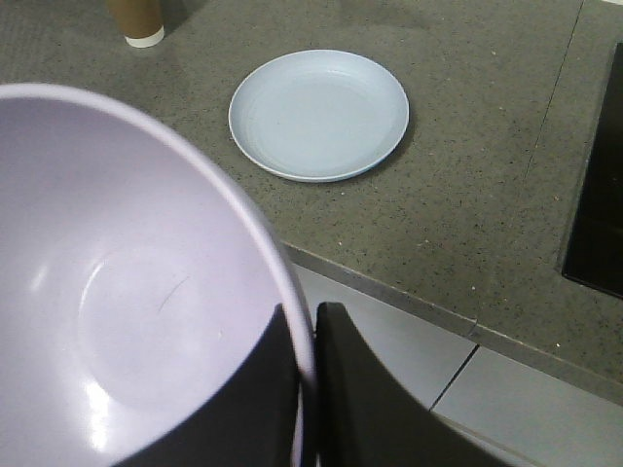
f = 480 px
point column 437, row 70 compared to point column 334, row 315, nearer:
point column 334, row 315
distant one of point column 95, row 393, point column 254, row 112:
point column 254, row 112
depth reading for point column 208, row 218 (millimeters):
144
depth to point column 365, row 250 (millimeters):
512
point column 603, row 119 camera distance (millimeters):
595
